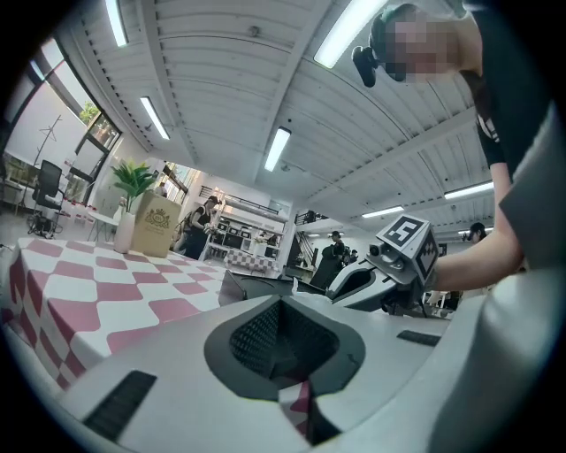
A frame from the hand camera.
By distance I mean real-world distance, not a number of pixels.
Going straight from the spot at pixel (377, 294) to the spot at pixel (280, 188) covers 14.0 feet.
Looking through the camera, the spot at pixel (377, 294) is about 0.5 feet away.
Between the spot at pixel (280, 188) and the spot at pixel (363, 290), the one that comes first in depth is the spot at pixel (363, 290).
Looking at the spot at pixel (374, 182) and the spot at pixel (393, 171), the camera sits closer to the spot at pixel (393, 171).
